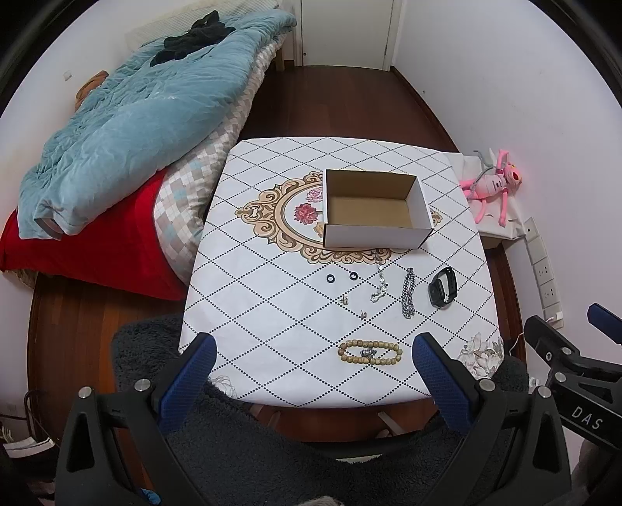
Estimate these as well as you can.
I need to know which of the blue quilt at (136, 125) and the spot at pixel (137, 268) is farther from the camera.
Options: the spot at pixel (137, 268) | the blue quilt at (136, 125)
the spot at pixel (137, 268)

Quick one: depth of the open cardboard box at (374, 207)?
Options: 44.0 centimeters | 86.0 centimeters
44.0 centimeters

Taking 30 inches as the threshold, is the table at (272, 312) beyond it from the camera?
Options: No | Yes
No

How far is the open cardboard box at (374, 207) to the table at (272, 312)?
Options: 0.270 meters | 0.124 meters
0.270 meters

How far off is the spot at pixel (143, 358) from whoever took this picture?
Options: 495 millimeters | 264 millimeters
264 millimeters

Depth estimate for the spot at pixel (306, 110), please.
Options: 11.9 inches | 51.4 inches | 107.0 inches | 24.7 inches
51.4 inches

